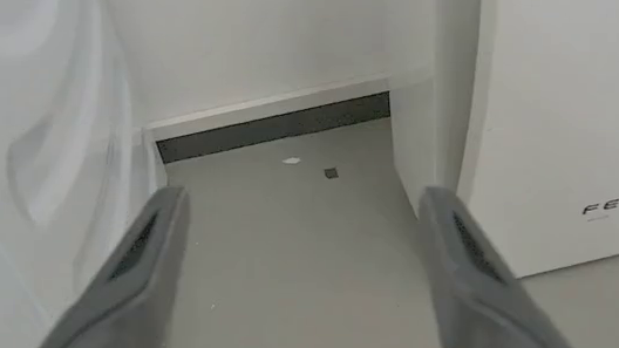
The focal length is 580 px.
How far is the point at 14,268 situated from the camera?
0.301 metres

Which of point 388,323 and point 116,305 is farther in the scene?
point 388,323

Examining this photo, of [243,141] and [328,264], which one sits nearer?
[328,264]

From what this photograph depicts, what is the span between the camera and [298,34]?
0.750 metres

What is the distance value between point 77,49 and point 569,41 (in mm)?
406

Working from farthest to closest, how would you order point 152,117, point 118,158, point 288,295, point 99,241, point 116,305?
point 152,117 → point 288,295 → point 118,158 → point 99,241 → point 116,305

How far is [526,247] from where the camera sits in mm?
554

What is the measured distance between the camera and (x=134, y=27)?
2.324 feet

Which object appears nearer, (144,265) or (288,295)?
(144,265)

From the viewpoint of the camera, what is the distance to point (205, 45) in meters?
0.740

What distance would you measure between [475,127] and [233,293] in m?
0.330

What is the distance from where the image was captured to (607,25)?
1.297 feet

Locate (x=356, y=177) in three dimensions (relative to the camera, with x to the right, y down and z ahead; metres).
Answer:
(0.062, 0.004, 0.756)

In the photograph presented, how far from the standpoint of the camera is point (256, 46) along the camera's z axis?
0.751m

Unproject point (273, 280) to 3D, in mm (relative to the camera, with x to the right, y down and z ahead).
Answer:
(-40, 119, 644)

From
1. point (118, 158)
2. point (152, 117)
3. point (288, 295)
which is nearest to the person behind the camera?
point (118, 158)

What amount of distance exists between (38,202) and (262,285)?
12.99 inches

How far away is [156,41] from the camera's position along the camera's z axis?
725 millimetres

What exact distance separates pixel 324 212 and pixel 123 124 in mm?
260

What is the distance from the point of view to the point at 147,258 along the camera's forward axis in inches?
3.58

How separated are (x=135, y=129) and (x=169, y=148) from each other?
14.5cm

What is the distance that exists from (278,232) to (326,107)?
213 mm

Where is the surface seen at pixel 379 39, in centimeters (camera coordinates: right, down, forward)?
(9.3, -18.0, 77.1)
